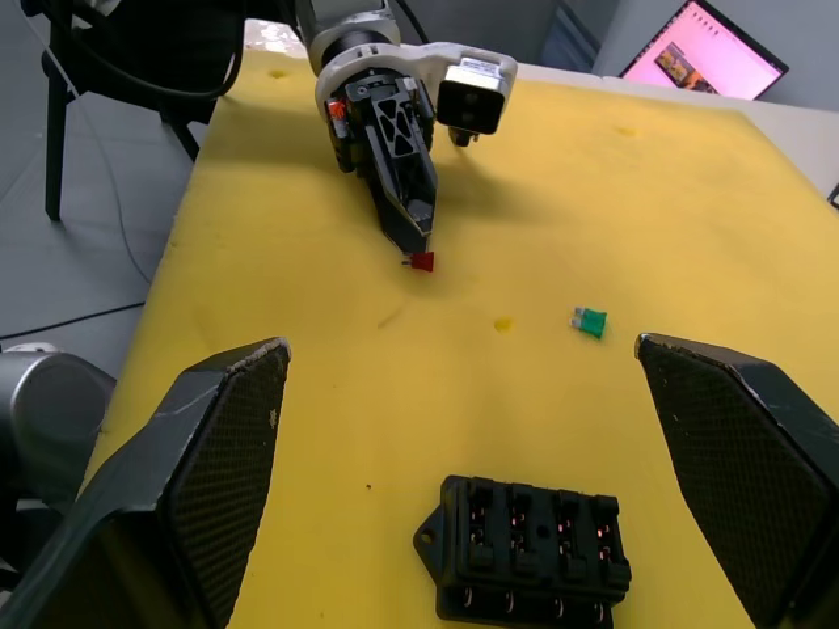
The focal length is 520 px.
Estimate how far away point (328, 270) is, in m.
0.281
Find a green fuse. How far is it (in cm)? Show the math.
Pixel: (586, 320)
Opposite edges: (573, 318), (603, 325)
Span in pixels = √((603 - 573)² + (325 - 318)²) = 31 px
Actual span ≈ 1.7 cm
Distance from the camera = focal length · actual span / span in pixels = 520 · 1.7 / 31 = 28.5 cm
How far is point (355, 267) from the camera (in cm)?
28.5
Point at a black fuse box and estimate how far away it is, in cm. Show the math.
Pixel: (517, 556)
Opposite edges: (413, 542), (629, 568)
Span in pixels = √((629 - 413)² + (568 - 542)²) = 218 px
Actual span ≈ 7.6 cm
Distance from the camera = focal length · actual span / span in pixels = 520 · 7.6 / 218 = 18.1 cm
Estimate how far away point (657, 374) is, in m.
0.098
